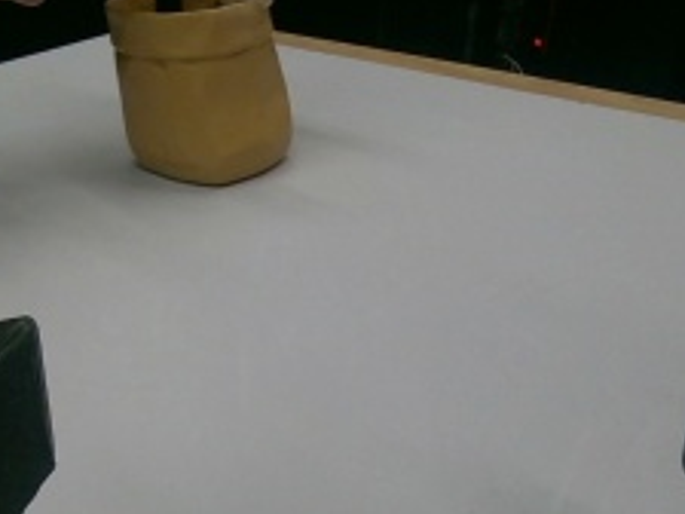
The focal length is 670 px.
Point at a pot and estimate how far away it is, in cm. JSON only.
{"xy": [200, 90], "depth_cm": 29.4}
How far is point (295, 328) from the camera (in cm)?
22.7
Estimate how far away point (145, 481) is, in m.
0.175
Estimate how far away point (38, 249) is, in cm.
27.8
